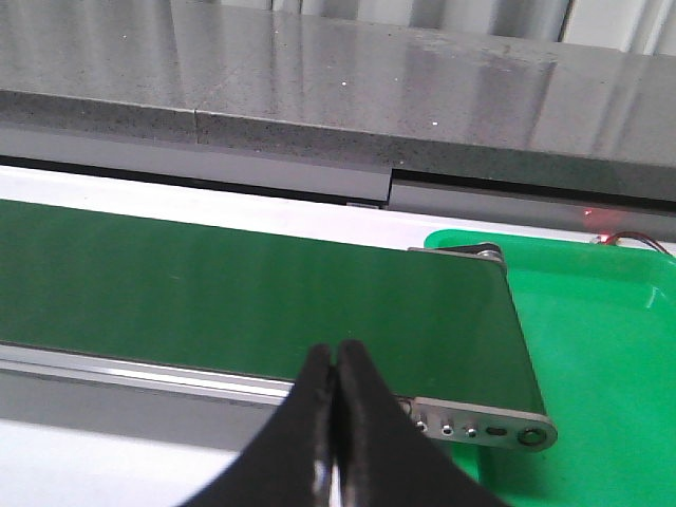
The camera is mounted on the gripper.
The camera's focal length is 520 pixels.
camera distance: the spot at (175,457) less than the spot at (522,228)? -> Yes.
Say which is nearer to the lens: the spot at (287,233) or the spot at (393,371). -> spot at (393,371)
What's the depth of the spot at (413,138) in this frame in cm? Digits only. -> 56.5
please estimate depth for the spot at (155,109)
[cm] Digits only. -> 56.6
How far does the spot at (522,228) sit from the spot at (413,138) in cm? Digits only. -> 17.2
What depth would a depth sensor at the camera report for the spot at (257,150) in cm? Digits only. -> 58.7
